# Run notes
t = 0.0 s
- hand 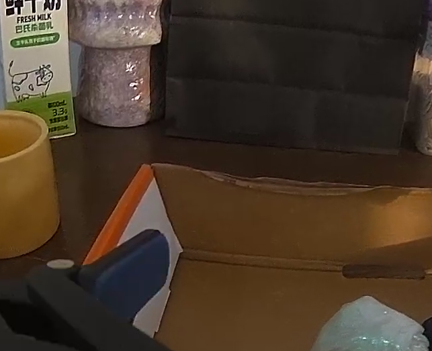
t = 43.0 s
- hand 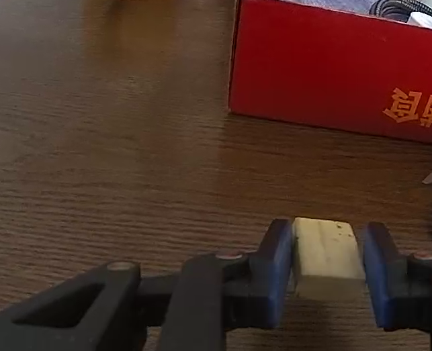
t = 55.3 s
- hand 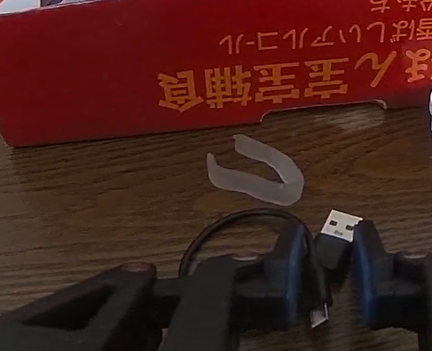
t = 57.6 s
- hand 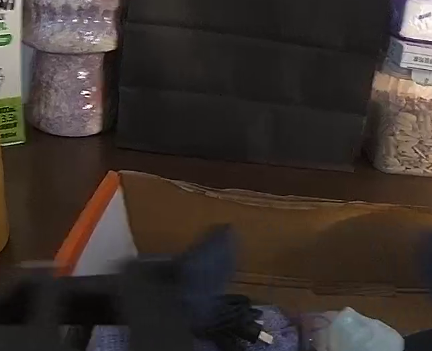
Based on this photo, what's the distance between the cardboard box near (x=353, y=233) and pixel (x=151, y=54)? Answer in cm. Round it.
Roughly 28 centimeters in a straight line.
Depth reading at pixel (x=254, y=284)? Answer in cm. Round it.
Close to 33 centimeters.
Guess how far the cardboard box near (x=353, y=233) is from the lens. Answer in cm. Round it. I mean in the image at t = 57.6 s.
Estimated at 31 centimeters.
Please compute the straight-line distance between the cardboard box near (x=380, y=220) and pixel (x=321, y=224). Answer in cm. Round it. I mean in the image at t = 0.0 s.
Roughly 4 centimeters in a straight line.
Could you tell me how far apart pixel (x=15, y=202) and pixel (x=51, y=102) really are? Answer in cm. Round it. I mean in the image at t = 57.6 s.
Approximately 15 centimeters.
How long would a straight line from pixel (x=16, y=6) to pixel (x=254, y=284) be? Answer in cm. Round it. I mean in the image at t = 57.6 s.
About 33 centimeters.
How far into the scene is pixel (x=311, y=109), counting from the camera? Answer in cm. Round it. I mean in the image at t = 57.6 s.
Looks like 49 centimeters.
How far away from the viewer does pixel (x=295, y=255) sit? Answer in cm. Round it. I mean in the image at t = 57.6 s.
Pixel (x=295, y=255) sits about 32 centimeters away.
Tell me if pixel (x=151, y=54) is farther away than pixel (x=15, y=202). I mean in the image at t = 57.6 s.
yes
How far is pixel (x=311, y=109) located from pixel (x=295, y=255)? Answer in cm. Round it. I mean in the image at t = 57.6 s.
I get 21 centimeters.
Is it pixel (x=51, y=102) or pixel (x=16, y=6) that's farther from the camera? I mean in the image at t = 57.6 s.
It's pixel (x=51, y=102).
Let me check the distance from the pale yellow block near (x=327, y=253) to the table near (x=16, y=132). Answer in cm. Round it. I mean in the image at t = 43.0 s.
18 centimeters
